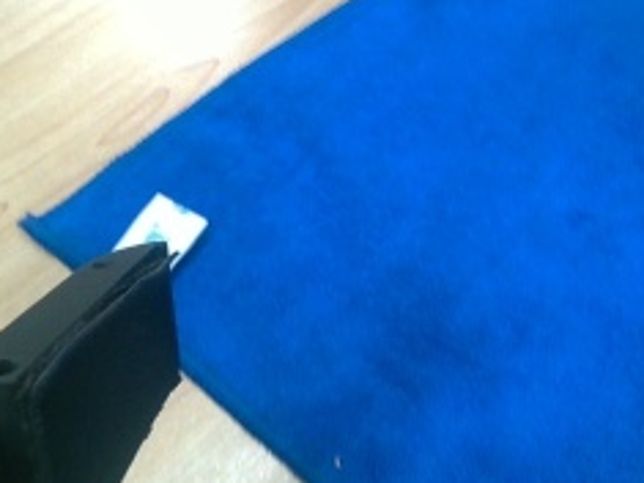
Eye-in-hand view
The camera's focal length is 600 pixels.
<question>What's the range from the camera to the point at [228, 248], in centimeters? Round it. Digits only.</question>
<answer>20</answer>
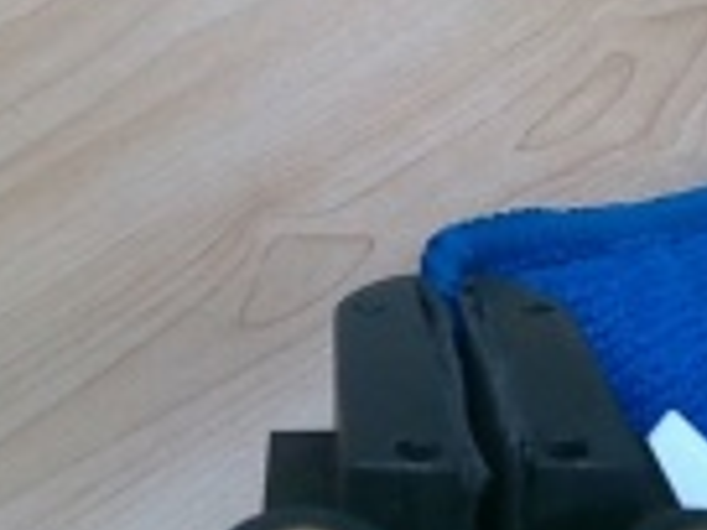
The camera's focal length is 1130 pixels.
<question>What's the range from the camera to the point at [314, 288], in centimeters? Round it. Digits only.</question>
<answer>22</answer>
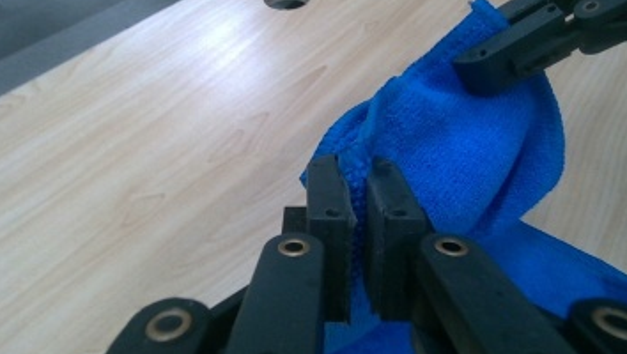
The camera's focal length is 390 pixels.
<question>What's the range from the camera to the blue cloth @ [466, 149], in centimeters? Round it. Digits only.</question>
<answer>13</answer>
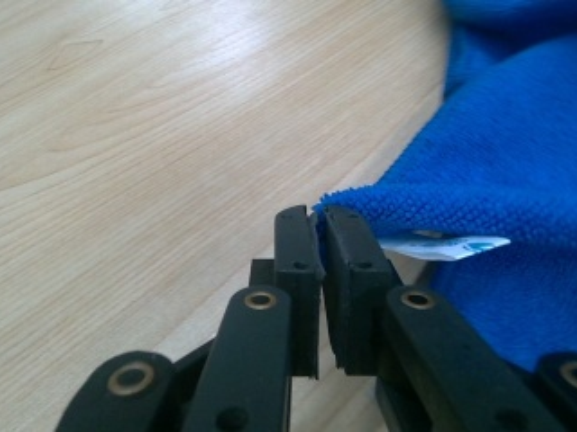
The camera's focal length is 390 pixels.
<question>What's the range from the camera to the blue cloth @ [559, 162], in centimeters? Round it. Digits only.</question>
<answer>15</answer>
